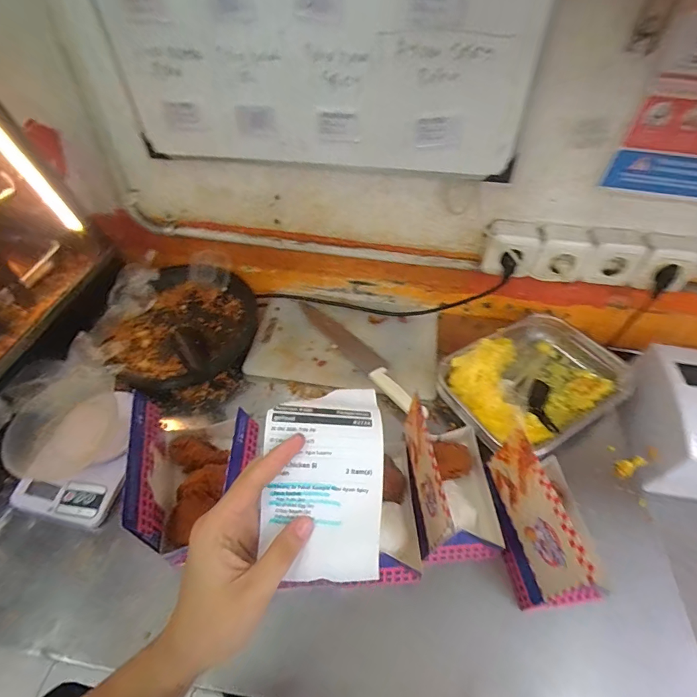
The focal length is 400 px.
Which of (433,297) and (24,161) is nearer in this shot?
(24,161)

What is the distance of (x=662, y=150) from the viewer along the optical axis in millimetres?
587

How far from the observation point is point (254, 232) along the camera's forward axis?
0.795 metres

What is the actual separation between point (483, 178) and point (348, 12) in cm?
28.3

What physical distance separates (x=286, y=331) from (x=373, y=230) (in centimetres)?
25.9

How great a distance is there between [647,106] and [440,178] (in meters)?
0.285

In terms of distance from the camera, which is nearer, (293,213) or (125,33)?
(125,33)

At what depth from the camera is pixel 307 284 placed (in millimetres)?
894

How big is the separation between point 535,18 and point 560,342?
0.510m

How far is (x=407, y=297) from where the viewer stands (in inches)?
34.17

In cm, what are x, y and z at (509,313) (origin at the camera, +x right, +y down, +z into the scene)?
(33.6, -7.3, 84.5)

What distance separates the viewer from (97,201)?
837mm

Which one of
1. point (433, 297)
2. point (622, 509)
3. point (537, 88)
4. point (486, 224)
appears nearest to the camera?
point (537, 88)

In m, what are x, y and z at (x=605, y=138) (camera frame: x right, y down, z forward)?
(0.374, -0.306, 0.589)

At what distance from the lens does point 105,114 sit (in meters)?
0.633

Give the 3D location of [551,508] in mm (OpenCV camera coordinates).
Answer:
(228, 179, 453)

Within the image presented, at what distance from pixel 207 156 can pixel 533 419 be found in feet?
2.303

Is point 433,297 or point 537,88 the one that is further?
point 433,297

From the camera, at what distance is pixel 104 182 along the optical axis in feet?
2.695

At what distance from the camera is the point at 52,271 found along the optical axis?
0.714 m

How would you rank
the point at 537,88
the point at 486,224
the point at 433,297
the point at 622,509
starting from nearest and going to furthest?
the point at 537,88 → the point at 622,509 → the point at 486,224 → the point at 433,297

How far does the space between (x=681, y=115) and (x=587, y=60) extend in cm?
16.4

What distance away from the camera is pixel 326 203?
0.726 m
